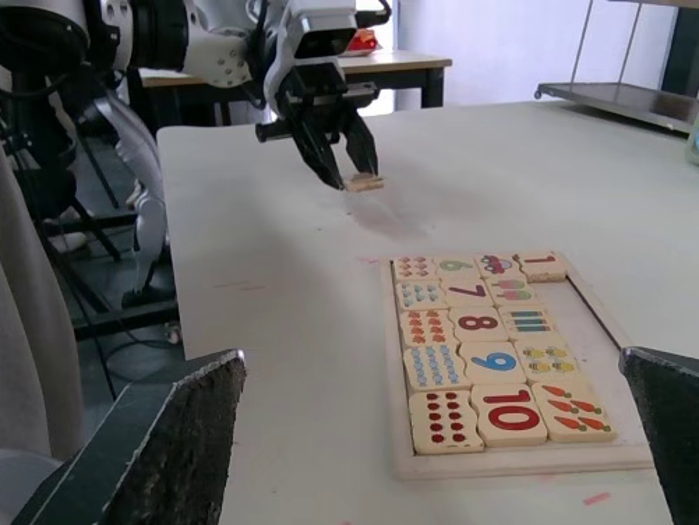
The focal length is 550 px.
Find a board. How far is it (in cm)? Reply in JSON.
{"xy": [553, 327], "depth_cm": 29.5}
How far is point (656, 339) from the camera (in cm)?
28.8
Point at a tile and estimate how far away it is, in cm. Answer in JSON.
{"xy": [509, 419], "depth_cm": 23.4}
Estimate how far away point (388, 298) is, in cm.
33.4
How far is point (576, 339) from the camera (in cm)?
28.9
